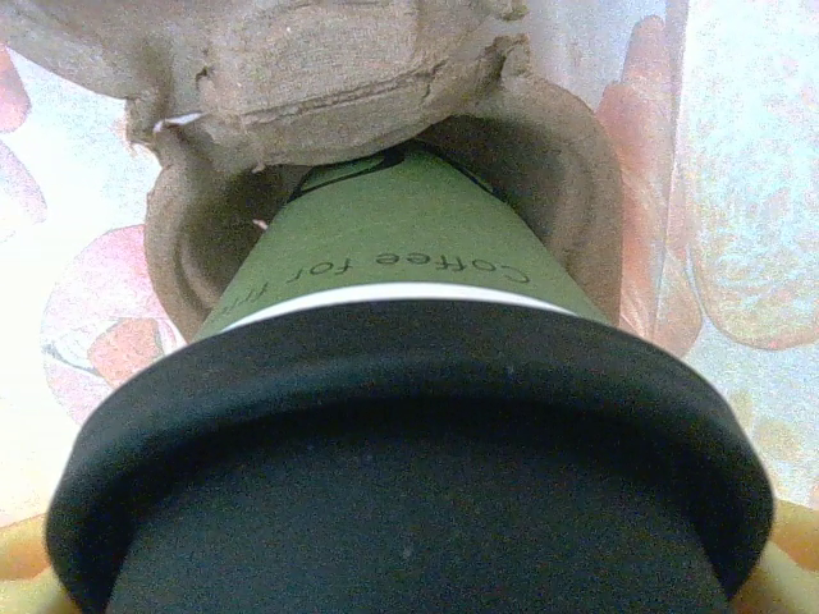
> Distance of the black lid at pixel (410,436) from the lens? Roughly is fine.
roughly 5 cm
> how far is the brown pulp cup carrier at pixel (309,76) away from the gripper tips
Roughly is fine.
roughly 9 cm
> Up or down relative to the camera picture to get the arm pointing at the black lid at pixel (410,436)?
up
